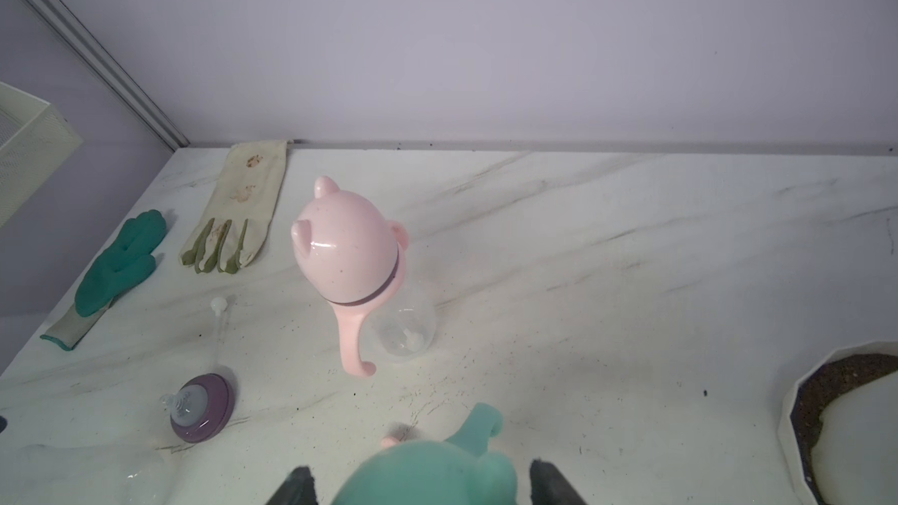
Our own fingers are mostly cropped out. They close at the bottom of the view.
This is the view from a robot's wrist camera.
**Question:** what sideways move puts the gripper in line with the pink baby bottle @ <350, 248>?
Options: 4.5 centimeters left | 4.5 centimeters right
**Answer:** 4.5 centimeters left

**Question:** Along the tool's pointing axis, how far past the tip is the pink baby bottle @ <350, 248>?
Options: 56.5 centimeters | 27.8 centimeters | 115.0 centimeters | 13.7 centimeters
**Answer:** 13.7 centimeters

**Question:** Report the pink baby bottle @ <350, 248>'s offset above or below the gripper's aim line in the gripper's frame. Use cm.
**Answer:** 1.6 centimeters up

